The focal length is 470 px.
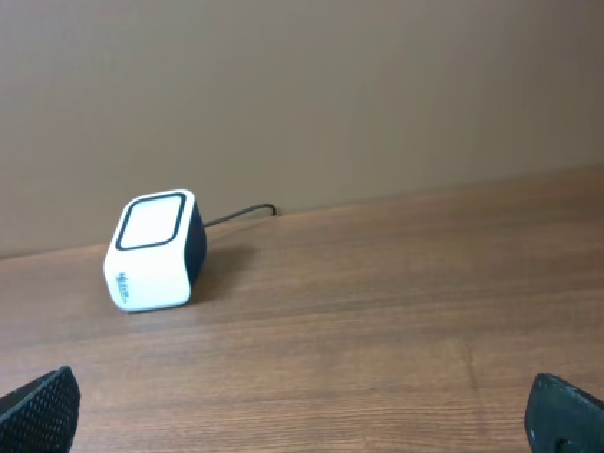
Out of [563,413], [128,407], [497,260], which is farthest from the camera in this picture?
[497,260]

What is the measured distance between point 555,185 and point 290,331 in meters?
0.370

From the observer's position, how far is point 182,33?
0.546 metres

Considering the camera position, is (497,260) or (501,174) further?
(501,174)

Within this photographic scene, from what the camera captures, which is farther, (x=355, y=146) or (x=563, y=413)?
(x=355, y=146)

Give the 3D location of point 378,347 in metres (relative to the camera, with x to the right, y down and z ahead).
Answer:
(0.061, 0.096, 0.371)

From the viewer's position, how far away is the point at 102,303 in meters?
0.528

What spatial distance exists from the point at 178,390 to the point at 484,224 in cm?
35.3

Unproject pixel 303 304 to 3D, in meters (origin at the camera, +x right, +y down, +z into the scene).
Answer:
(0.002, 0.074, 0.445)

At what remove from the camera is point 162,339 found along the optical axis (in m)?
0.443

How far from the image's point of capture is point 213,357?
0.403 metres

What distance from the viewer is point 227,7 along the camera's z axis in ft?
1.732

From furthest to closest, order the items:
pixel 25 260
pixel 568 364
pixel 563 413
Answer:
pixel 25 260 > pixel 568 364 > pixel 563 413

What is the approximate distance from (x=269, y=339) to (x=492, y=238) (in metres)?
0.250

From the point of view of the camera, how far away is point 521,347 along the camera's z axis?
33.8 centimetres

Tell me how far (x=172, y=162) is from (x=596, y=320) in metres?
0.507

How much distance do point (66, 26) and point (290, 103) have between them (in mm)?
283

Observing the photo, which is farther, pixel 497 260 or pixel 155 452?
pixel 497 260

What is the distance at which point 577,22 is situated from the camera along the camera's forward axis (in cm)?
50.4

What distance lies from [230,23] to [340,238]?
0.920 ft

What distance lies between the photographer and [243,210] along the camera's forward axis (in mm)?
649

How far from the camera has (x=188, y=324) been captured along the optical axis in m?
0.456

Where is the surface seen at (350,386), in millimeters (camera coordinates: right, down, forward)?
(36, 117, 340)
